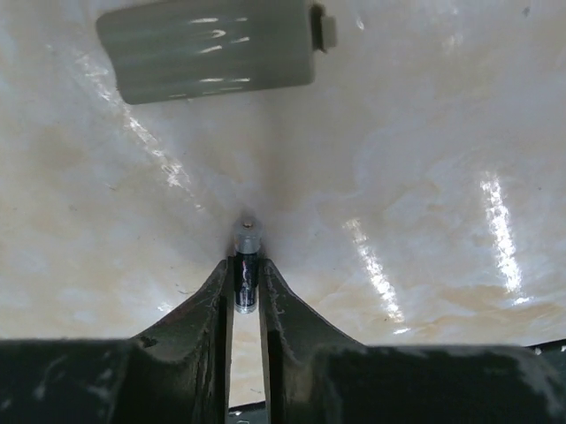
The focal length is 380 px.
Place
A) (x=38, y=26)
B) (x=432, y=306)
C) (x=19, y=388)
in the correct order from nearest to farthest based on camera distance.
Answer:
(x=19, y=388) < (x=38, y=26) < (x=432, y=306)

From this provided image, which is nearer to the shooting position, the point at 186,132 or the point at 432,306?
the point at 186,132

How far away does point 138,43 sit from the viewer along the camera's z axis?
0.329ft

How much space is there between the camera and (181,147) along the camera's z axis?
0.120 m

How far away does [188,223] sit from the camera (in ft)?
0.452

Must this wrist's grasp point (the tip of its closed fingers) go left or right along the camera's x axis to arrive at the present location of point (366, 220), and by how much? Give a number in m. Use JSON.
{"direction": "right", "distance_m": 0.043}

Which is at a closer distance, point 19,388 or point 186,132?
point 19,388

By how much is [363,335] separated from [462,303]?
44mm

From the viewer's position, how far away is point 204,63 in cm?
10.2

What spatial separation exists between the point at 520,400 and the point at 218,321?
68 mm

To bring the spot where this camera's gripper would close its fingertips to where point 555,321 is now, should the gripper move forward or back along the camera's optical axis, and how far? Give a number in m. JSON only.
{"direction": "forward", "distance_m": 0.019}

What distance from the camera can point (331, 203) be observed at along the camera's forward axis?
13.2 centimetres

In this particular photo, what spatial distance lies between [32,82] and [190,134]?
0.158 feet

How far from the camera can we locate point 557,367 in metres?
0.182

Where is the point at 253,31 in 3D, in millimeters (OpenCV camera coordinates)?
(-7, -45, 95)

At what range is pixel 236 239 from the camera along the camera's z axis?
5.51 inches

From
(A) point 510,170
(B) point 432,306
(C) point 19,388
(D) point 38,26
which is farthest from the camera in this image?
(B) point 432,306

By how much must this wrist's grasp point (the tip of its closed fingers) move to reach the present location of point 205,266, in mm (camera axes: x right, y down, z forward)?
(-17, 0, 2)

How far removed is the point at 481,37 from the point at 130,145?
0.104m

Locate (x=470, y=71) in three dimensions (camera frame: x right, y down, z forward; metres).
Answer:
(0.051, -0.038, 0.107)

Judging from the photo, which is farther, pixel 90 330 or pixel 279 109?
pixel 90 330

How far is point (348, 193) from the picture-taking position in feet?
0.427

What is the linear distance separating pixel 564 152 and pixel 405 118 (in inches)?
2.01

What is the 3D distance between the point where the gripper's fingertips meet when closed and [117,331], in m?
0.079

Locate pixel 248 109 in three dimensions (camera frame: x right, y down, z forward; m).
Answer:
(-0.010, -0.030, 0.113)

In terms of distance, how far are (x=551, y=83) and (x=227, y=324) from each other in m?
0.111

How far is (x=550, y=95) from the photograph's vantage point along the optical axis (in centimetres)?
11.1
